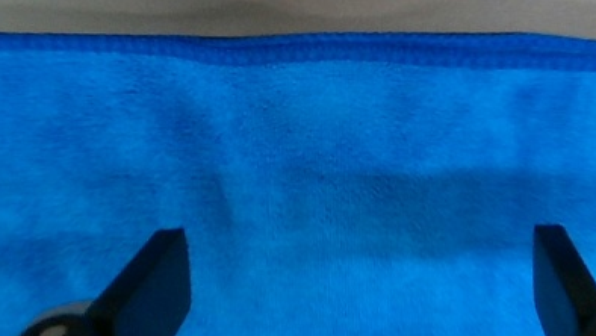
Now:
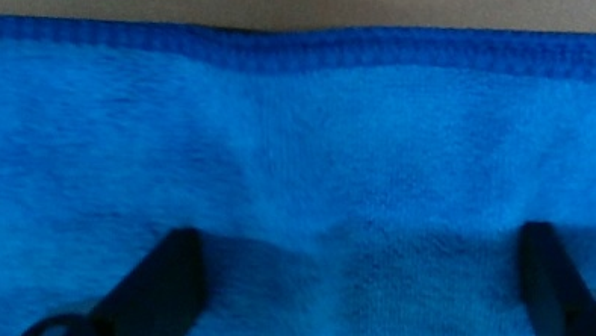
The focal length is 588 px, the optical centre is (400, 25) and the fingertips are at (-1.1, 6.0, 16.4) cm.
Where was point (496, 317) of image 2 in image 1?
[418, 246]
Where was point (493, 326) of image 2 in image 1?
[417, 252]
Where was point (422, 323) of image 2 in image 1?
[365, 251]
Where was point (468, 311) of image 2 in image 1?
[398, 241]
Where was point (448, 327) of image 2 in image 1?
[384, 254]
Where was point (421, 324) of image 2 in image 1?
[364, 252]
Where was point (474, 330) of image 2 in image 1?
[403, 256]
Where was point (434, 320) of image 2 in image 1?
[374, 249]
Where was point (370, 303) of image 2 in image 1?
[325, 237]
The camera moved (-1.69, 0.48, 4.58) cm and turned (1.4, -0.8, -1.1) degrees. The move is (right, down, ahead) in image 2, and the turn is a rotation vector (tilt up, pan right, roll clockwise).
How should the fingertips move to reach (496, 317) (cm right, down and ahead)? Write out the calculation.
In image 1: (418, 246)
Lens distortion: small
Corrected for the turn = (418, 246) rotated by (-1.4, 0.8, 1.1) degrees = (422, 263)
Disparity in x = 422 − 496 = -74 px
Pixels from centre = 422 − 400 = 22 px
Depth = (focal length × move right − pixels from centre × move ahead) ÷ disparity = (588 × (-1.69) − 22 × 4.58) ÷ (-74) = (-993.72 − 100.76) ÷ (-74) = -1094.48 ÷ (-74) = 14.8 cm
Right of the camera = (x − centre x) × depth ÷ focal length = (496 − 400) × 14.8 ÷ 588 = 2.4 cm
Down from the camera = (y − centre y) × depth ÷ focal length = (317 − 25) × 14.8 ÷ 588 = 7.3 cm
From the fingertips = (right, down, depth) − fingertips = (2.4, 7.3, 14.8) − (-1.1, 6.0, 16.4) = (3.5, 1.3, -1.6) cm
Between the fingers? maybe
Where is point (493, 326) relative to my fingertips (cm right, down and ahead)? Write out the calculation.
In image 1: (417, 252)
Lens distortion: small
Corrected for the turn = (417, 252) rotated by (-1.4, 0.8, 1.1) degrees = (421, 269)
Disparity in x = 421 − 493 = -72 px
Pixels from centre = 421 − 400 = 21 px
Depth = (focal length × move right − pixels from centre × move ahead) ÷ disparity = (588 × (-1.69) − 21 × 4.58) ÷ (-72) = (-993.72 − 96.18) ÷ (-72) = -1089.9 ÷ (-72) = 15.1 cm
Right of the camera = (x − centre x) × depth ÷ focal length = (493 − 400) × 15.1 ÷ 588 = 2.4 cm
Down from the camera = (y − centre y) × depth ÷ focal length = (326 − 25) × 15.1 ÷ 588 = 7.7 cm
From the fingertips = (right, down, depth) − fingertips = (2.4, 7.7, 15.1) − (-1.1, 6.0, 16.4) = (3.5, 1.7, -1.3) cm
Between the fingers? maybe
